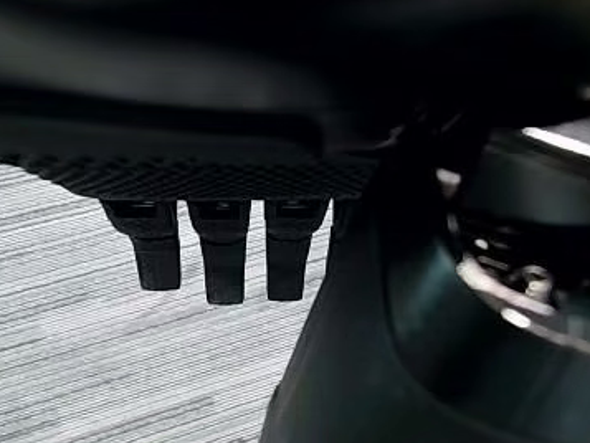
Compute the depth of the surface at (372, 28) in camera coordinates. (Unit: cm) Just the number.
4.9

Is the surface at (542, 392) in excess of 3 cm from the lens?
yes

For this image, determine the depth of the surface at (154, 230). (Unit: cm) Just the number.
15.5

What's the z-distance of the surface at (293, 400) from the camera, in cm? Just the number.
7.4

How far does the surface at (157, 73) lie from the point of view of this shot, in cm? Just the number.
5.3

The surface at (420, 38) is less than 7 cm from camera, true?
yes

